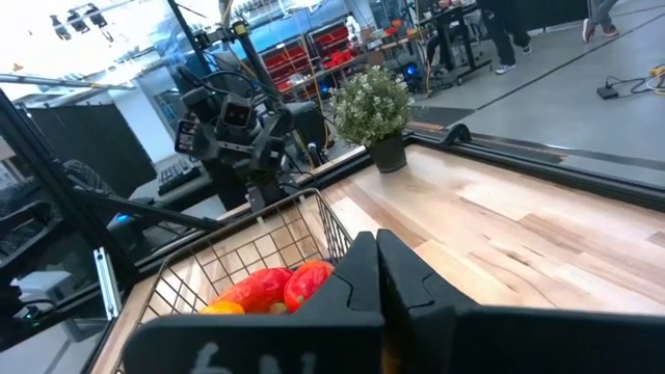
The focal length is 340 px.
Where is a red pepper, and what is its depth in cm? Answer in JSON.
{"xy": [313, 273], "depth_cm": 36.4}
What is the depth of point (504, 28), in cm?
433.5
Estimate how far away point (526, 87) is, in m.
3.471
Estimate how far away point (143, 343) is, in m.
0.035
